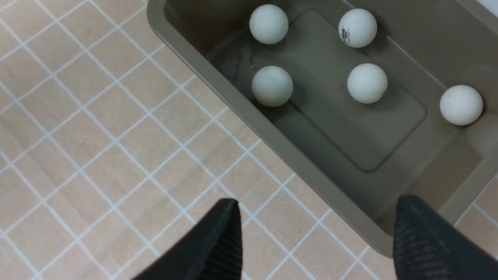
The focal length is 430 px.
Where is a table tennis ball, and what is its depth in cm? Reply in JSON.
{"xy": [358, 27], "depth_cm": 44.3}
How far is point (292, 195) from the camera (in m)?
0.407
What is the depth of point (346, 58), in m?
0.463
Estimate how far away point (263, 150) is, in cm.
42.0
